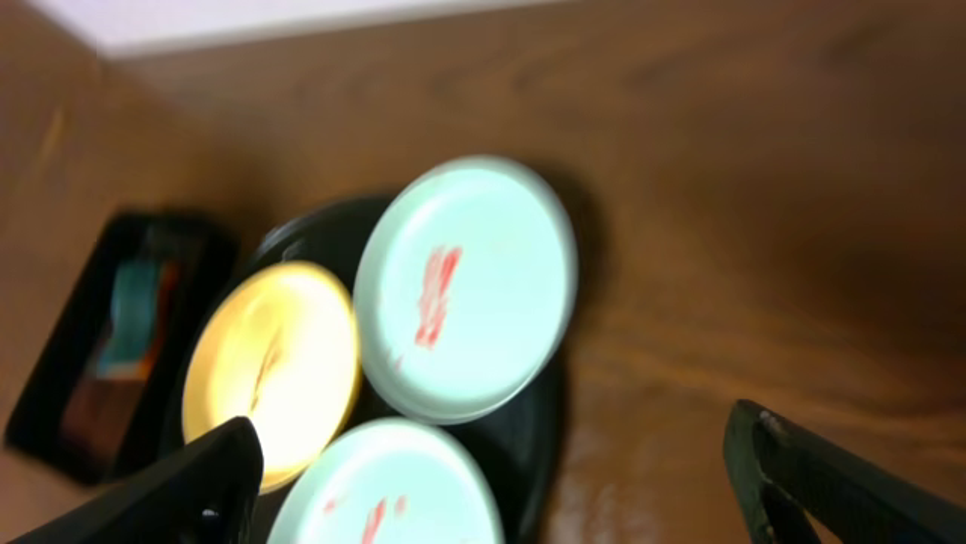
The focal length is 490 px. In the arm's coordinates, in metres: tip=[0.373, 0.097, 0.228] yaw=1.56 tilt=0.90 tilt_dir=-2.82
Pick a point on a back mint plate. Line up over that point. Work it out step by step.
Back mint plate: pixel (468, 289)
Spot straight below the gripper: (630, 472)
Error right in the picture ≈ -0.098 m
Error up in the picture ≈ 0.125 m
Picture right, in the arm's axes = (cos(yaw), sin(yaw)) = (cos(1.56), sin(1.56)) = (0.011, 1.000)
Picture up, in the arm's axes = (-sin(yaw), cos(yaw)) = (-1.000, 0.011)
Move = error right × picture right + error up × picture up = -0.098 × (0.011, 1.000) + 0.125 × (-1.000, 0.011) = (-0.126, -0.097) m
Goal = tip + move = (0.373, 0.097) + (-0.126, -0.097) = (0.247, 0.000) m
Length of the move = √((-0.126)² + (-0.097)²) = 0.159 m
Lined up already (within 0.02 m)? 0.159 ≥ 0.02, so no
